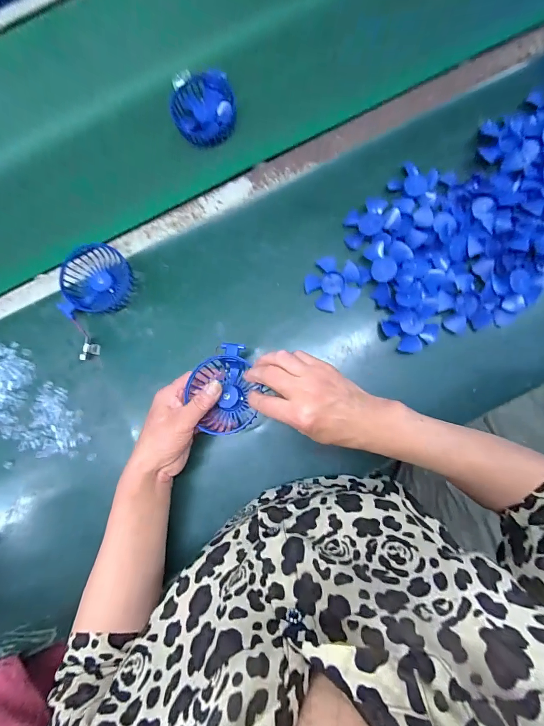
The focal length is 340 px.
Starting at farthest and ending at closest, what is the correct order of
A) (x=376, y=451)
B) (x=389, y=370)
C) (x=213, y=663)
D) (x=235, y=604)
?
(x=389, y=370) > (x=376, y=451) > (x=235, y=604) > (x=213, y=663)

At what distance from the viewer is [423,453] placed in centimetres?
33.1

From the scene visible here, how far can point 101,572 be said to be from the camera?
35.4 centimetres

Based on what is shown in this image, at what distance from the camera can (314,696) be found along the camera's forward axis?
0.642 feet

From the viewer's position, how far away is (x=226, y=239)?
0.467 meters

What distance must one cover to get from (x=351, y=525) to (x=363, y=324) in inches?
9.99

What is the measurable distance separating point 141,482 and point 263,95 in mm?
621

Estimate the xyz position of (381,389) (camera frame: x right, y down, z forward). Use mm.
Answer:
(142, 34, 436)

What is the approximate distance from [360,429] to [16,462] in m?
0.444

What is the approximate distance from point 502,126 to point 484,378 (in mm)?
340

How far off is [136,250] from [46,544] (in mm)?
411

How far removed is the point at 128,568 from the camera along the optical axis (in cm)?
35.1

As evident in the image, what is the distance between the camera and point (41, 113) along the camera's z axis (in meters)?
0.481

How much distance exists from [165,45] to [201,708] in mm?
750

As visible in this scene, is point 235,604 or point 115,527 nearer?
point 235,604

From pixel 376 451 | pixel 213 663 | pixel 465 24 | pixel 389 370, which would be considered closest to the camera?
pixel 213 663

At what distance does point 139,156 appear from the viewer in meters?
0.523

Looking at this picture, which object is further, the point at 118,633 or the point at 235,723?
the point at 118,633

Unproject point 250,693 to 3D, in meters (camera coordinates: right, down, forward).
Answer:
(-0.013, 0.197, 0.201)

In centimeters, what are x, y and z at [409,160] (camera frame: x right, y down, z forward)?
(18.7, -27.7, 46.0)

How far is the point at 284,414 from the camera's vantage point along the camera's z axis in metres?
0.323

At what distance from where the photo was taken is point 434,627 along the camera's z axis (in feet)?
0.670

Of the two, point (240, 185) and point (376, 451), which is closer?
point (376, 451)
